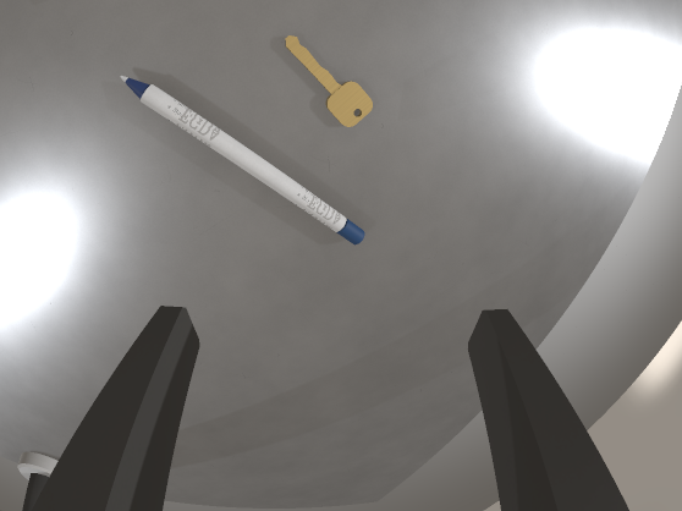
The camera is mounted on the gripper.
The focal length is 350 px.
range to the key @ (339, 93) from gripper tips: 0.110 metres
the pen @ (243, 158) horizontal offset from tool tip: left 0.041 metres
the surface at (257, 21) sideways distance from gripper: left 0.034 metres
